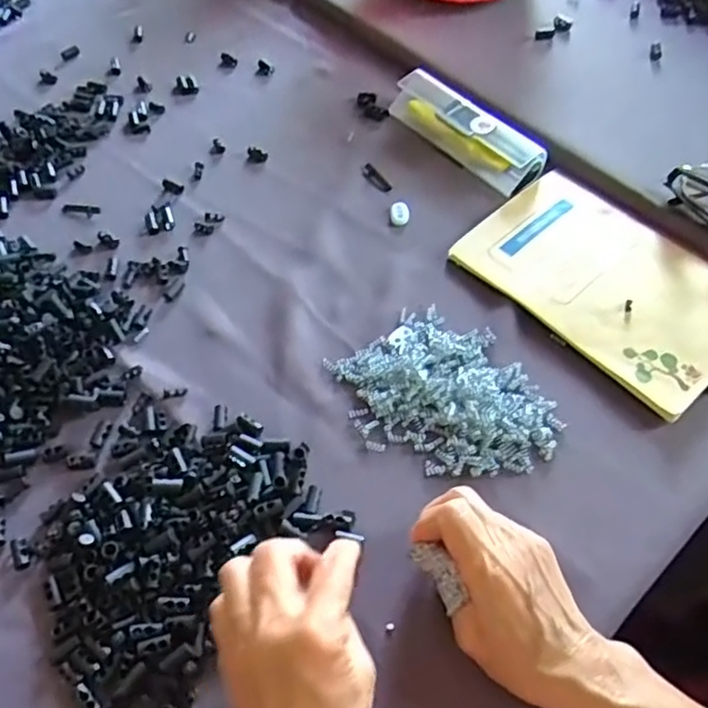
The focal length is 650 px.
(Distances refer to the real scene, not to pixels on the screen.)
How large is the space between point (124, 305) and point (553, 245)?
1.109 feet

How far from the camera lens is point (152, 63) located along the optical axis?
0.679 meters

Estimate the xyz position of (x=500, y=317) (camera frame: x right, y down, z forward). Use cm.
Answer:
(11.1, -2.8, 48.8)

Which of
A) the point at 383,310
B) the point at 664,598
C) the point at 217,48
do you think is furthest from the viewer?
the point at 664,598

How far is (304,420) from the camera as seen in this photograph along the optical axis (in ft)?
1.451

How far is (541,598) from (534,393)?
15.8cm

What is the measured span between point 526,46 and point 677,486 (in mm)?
489

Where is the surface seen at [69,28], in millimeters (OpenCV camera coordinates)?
(-318, -364, 722)

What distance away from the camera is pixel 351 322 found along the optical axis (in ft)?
1.609

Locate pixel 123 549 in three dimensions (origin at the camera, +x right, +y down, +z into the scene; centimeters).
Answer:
(-13.5, 11.5, 38.0)

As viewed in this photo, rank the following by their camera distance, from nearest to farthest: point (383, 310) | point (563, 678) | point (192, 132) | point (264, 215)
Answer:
point (563, 678), point (383, 310), point (264, 215), point (192, 132)

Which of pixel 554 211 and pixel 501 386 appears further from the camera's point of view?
pixel 554 211

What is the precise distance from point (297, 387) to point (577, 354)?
205mm

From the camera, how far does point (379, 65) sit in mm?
667

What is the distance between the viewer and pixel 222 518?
1.285 feet

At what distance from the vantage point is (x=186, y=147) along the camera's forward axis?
1.987 ft

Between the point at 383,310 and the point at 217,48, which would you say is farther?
the point at 217,48

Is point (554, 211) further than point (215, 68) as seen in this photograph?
No

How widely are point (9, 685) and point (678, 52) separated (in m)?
0.776

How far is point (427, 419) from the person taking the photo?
0.439 m

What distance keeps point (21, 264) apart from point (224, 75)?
0.979 feet

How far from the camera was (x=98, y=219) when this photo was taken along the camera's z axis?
555 millimetres

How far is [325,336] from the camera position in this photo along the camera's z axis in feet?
1.582
